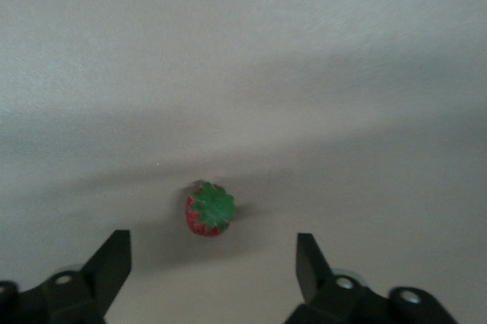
The forward offset of the small red strawberry from the gripper's fingertips along the gripper's axis is 0.9 inches.
You point straight at the small red strawberry after moving 0.1 inches left and 0.7 inches up.
